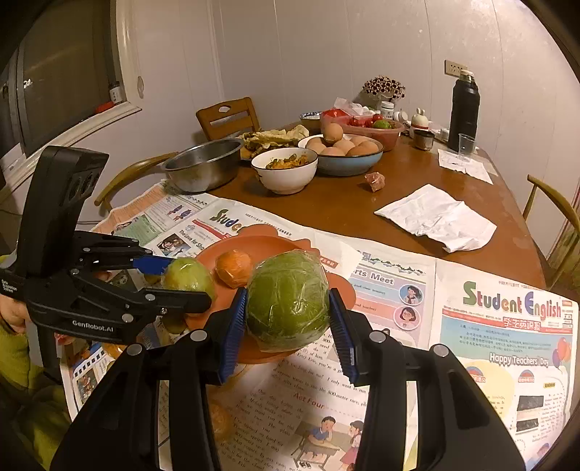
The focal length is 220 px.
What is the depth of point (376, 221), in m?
0.298
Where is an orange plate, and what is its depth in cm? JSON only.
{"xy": [260, 241], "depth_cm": 25.3}
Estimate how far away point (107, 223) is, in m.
0.396
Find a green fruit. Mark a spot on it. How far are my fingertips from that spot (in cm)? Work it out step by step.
Where the fingertips would meet: at (289, 300), depth ≈ 12.9 cm
Green fruit: at (286, 308), depth ≈ 10.3 cm
Forward = object depth - fingertip depth = 10.3 - 12.9 = -2.6 cm
Right of the fingertips ≈ -0.1 cm
Down from the fingertips ≈ -0.3 cm
Total distance = √(forward² + right² + down²) = √((-2.6)² + (-0.1)² + (-0.3)²) = 2.6 cm
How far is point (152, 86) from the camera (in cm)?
79.2
